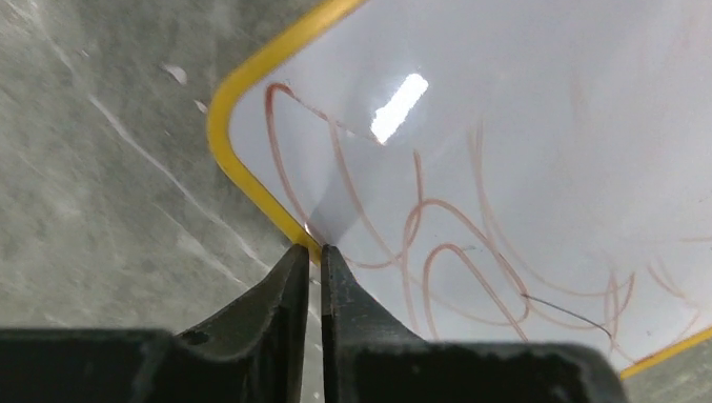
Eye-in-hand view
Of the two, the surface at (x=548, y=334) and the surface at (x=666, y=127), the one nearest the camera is the surface at (x=666, y=127).
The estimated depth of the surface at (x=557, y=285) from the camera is 17.9 centimetres.
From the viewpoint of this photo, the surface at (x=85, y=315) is 15.5 centimetres away.
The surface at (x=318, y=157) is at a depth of 13.7 centimetres.
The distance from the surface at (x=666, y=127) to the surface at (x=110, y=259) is 18.5 centimetres.
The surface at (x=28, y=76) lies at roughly 11.3 centimetres from the camera.
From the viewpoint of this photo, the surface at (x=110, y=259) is 14.5 centimetres away.
